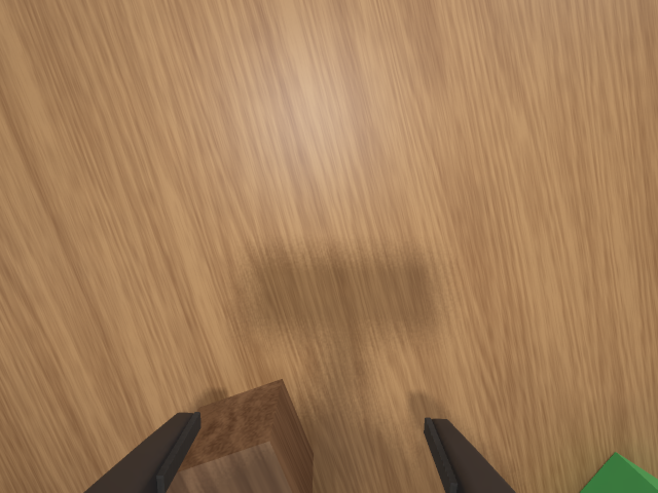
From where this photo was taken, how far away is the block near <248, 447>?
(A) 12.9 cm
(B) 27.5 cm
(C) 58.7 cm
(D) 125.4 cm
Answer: (A) 12.9 cm
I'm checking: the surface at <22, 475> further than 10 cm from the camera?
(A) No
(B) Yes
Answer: (B) Yes
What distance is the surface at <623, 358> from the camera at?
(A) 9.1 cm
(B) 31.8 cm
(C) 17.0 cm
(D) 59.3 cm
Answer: (C) 17.0 cm
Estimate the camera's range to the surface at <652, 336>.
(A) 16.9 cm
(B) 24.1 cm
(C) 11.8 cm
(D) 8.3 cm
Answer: (A) 16.9 cm
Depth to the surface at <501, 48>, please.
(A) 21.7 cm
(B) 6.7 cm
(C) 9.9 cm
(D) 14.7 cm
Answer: (D) 14.7 cm
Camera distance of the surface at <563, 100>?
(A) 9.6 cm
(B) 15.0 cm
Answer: (B) 15.0 cm
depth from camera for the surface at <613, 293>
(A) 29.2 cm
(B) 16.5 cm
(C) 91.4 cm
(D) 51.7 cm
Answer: (B) 16.5 cm
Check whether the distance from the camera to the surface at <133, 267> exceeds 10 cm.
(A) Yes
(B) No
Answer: (A) Yes
